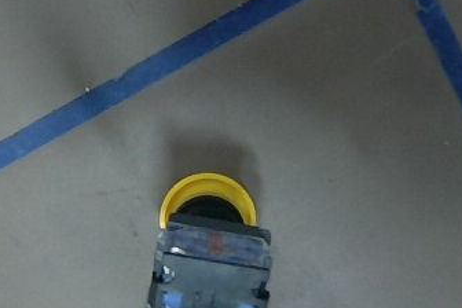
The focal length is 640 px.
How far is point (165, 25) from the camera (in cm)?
25.0
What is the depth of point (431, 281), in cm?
26.6
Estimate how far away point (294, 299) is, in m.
0.268
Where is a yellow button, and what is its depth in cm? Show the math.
Position in the image: (208, 283)
Opposite edges: (154, 254), (269, 272)
Apparent span = √((269 − 154)² + (272 − 254)²) = 116 px
Actual span ≈ 3.6 cm
Depth = focal length × actual span ÷ apparent span = 640 × 3.6 ÷ 116 = 19.9 cm
